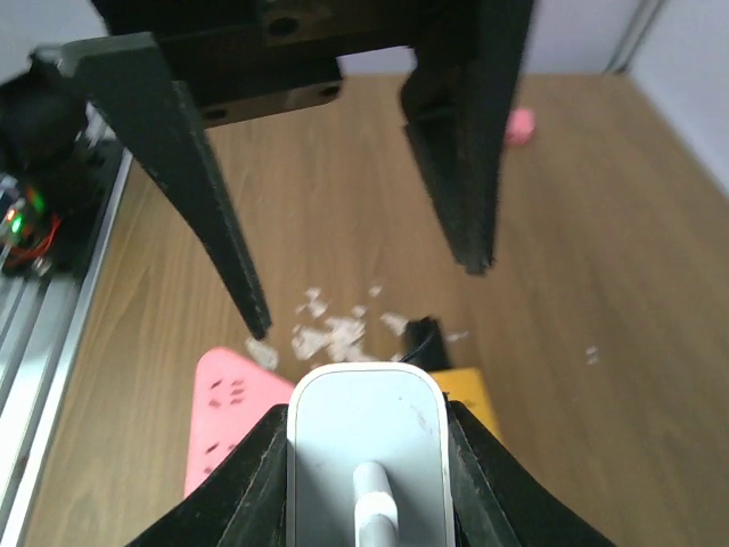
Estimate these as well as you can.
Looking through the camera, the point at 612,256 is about 464mm away.
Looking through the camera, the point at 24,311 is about 386mm away.
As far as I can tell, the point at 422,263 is 444mm from the camera.
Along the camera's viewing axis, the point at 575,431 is 354mm out.
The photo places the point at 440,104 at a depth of 154mm.
